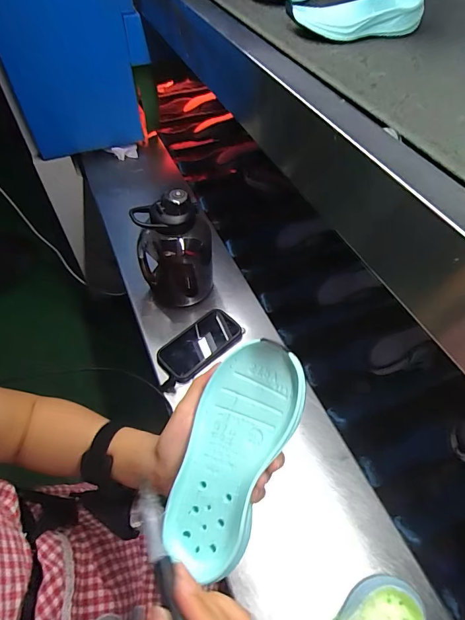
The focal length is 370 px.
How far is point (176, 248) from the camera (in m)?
0.648
